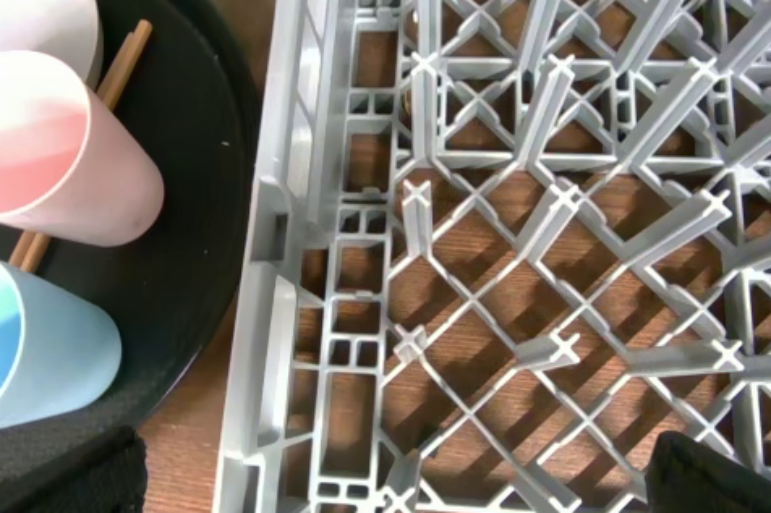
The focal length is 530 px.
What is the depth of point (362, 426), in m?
0.266
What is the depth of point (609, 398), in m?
0.257
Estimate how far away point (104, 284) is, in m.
0.297
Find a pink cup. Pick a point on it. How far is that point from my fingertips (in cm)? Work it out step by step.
Where the fingertips would meet: at (392, 456), depth ≈ 9.5 cm
Pink cup: at (36, 162), depth ≈ 26.8 cm
Forward = object depth − fingertip depth = 26.8 − 9.5 = 17.3 cm
Right of the fingertips ≈ -18.4 cm
Down from the fingertips ≈ -8.7 cm
Straight-line distance = √(forward² + right² + down²) = √(17.3² + (-18.4)² + (-8.7)²) = 26.7 cm
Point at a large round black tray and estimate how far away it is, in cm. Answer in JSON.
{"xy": [162, 280], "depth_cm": 29.4}
